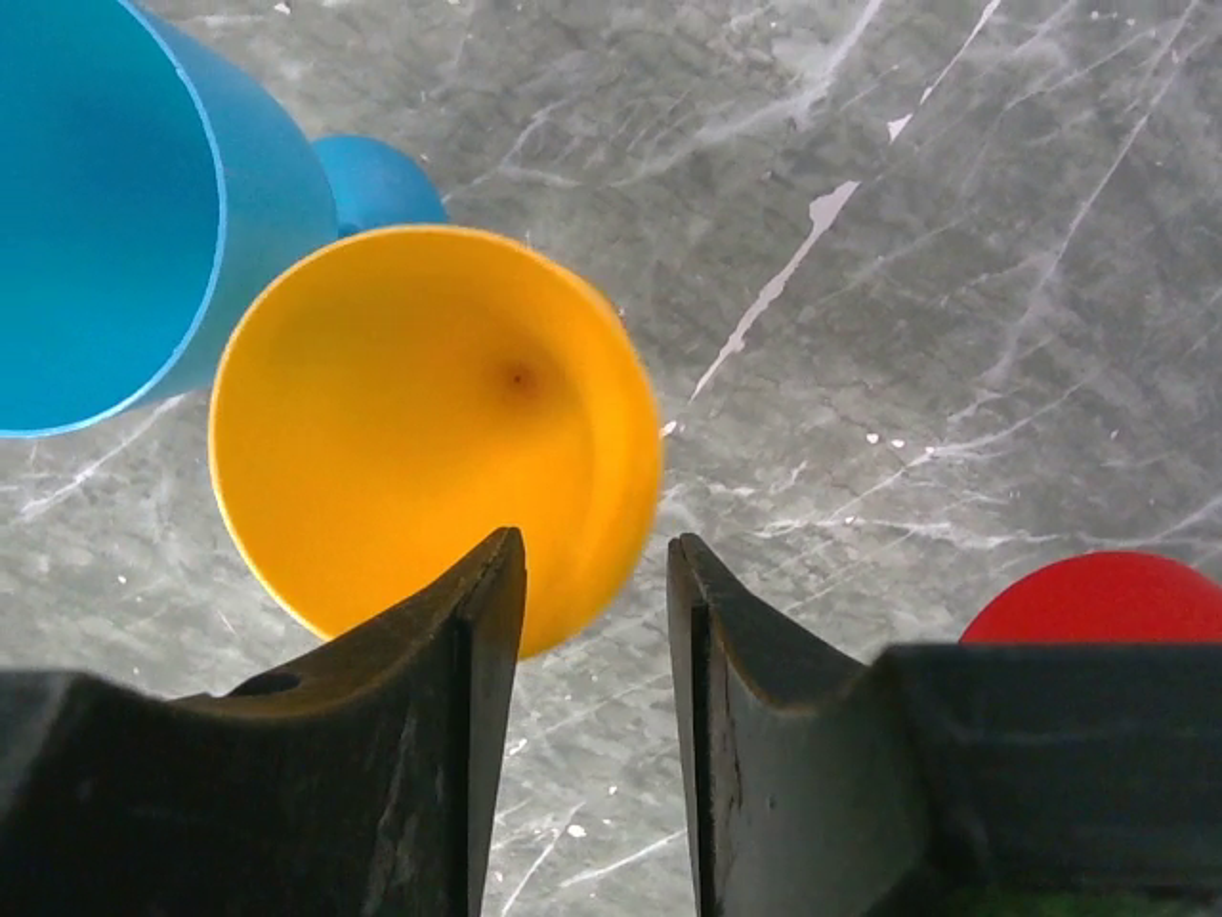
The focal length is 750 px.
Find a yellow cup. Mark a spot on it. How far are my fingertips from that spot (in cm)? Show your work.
Where the fingertips would meet: pixel (609, 538), depth ≈ 14.9 cm
Yellow cup: pixel (426, 390), depth ≈ 17.6 cm
Ahead = object depth - fingertip depth = 17.6 - 14.9 = 2.7 cm
Right of the fingertips ≈ -4.3 cm
Down from the fingertips ≈ -3.1 cm
Total distance = sqrt(ahead^2 + right^2 + down^2) = sqrt(2.7^2 + (-4.3)^2 + (-3.1)^2) = 5.9 cm
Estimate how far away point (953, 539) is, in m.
0.313
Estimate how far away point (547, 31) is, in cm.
26.7
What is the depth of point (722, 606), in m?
0.100
